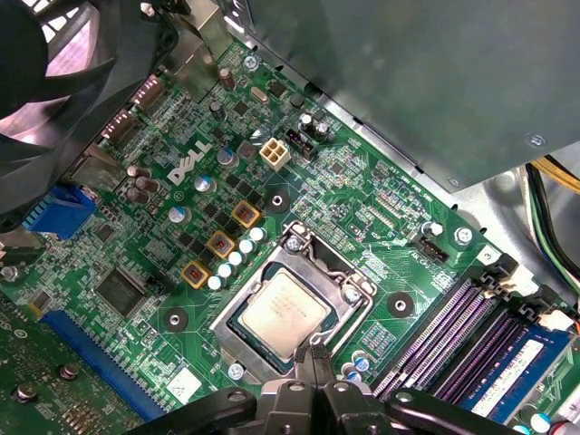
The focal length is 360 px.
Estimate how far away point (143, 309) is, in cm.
17.3
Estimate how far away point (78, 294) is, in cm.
17.5
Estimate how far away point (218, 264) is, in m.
0.171
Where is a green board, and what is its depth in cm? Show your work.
Location: (363, 206)
Edges: (143, 387), (349, 130)
Apparent size = √((349 - 143)² + (387 - 130)²) = 329 px
True size ≈ 15.8 cm
Distance from the camera = focal length · true size / apparent size = 360 · 15.8 / 329 = 17.3 cm
